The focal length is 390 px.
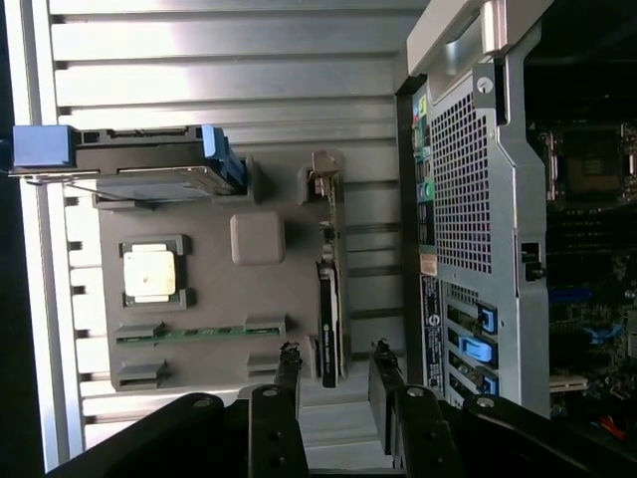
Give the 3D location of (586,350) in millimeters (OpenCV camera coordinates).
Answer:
(251, 99, 361)

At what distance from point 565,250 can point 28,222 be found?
0.484 m

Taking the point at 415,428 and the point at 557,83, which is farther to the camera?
the point at 557,83

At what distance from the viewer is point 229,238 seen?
1.145 ft

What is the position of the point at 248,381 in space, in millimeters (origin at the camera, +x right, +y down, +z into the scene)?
(-62, 123, 347)

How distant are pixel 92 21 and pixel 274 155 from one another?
7.89 inches

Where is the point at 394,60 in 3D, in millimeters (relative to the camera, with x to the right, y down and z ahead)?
(69, -165, 351)

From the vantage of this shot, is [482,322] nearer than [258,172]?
Yes

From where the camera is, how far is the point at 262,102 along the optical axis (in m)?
0.354

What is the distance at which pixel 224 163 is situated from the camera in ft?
0.727

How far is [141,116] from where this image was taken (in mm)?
349

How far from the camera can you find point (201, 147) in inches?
7.88

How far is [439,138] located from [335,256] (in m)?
0.118

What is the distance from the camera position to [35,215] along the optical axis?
1.129ft

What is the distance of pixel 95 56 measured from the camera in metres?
0.345

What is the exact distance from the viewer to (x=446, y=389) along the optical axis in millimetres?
349

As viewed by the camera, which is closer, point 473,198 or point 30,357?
point 473,198

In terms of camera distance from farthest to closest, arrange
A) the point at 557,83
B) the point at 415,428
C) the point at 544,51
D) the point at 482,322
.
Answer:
the point at 557,83 > the point at 544,51 > the point at 482,322 > the point at 415,428

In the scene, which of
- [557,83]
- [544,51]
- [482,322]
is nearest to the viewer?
[482,322]

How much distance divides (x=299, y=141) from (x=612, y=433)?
1.257 feet

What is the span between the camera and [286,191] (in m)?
0.354

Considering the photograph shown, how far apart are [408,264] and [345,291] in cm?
6.3

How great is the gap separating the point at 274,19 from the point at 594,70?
29.3cm
